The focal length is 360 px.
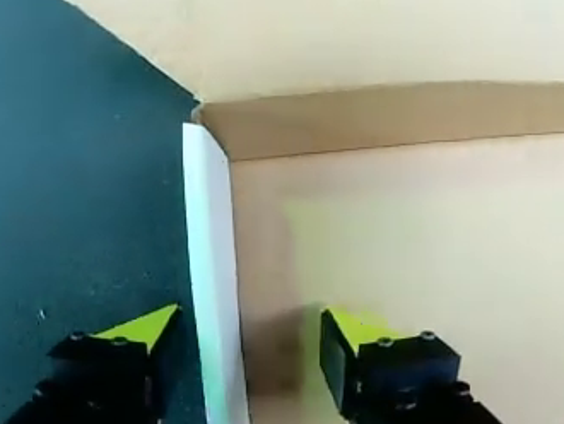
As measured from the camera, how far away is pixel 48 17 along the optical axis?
129 millimetres

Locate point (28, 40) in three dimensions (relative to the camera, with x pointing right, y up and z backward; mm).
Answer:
(-123, 82, -129)

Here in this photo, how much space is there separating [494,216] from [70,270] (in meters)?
0.157

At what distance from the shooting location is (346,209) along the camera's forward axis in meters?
0.115

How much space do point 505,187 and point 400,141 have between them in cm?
4.5

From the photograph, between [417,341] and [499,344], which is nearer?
[417,341]

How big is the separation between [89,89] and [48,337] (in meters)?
0.103

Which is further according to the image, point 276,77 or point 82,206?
point 82,206

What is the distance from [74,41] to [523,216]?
0.197 meters

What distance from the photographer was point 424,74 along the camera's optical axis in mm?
75

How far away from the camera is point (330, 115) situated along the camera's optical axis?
0.301 ft

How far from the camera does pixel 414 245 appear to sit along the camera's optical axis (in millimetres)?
113

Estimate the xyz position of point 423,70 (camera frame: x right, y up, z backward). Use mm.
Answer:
(33, 32, -75)

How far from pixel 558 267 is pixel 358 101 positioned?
0.348ft

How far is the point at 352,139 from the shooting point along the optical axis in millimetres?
108

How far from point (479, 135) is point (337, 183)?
0.179 feet

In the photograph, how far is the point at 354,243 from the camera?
0.375ft

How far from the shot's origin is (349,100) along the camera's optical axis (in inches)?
3.33

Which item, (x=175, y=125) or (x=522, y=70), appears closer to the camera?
(x=522, y=70)

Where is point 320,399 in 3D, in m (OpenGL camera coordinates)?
(0.014, -0.064, -0.111)

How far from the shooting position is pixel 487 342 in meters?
0.110
